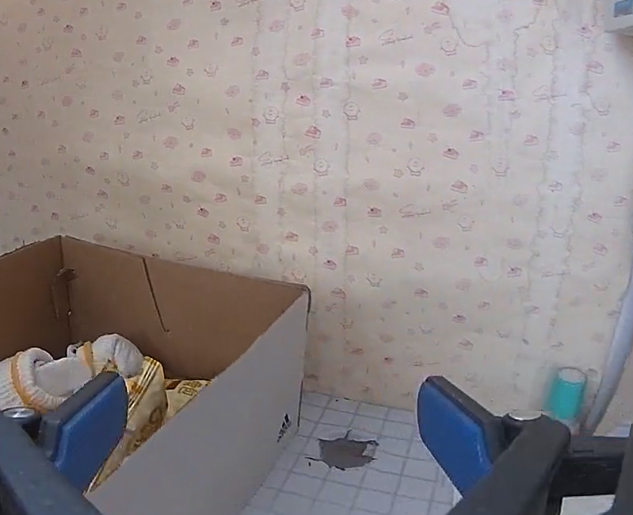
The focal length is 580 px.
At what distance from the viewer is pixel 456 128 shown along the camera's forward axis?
390mm

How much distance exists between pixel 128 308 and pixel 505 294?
0.957ft

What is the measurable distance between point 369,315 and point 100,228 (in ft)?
0.822

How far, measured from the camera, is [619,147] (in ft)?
1.170

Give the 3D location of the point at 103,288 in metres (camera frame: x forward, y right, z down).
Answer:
(0.460, -0.173, 0.026)

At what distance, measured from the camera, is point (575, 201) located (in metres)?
0.380

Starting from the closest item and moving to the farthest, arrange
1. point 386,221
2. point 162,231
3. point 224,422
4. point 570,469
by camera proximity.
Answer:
point 570,469 < point 224,422 < point 386,221 < point 162,231

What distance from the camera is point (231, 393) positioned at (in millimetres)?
305

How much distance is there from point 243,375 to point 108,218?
254 millimetres

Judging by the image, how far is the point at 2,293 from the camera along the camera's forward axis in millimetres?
406

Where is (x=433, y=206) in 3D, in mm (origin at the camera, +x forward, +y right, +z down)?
(414, 83, -36)

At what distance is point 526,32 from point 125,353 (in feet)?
1.201

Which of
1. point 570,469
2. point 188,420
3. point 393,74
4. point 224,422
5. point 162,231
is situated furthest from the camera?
point 162,231

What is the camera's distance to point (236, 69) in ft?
1.384

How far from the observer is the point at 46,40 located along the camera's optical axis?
46.3 cm

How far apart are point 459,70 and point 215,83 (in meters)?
0.182

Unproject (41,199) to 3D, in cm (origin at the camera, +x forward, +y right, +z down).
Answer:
(51.8, -26.0, -5.4)

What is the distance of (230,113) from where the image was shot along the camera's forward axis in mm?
434

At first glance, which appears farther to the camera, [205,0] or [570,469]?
[205,0]

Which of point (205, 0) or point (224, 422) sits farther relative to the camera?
point (205, 0)

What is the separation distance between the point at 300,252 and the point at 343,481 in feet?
0.573

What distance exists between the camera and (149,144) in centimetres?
46.4

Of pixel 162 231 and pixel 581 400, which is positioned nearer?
pixel 581 400
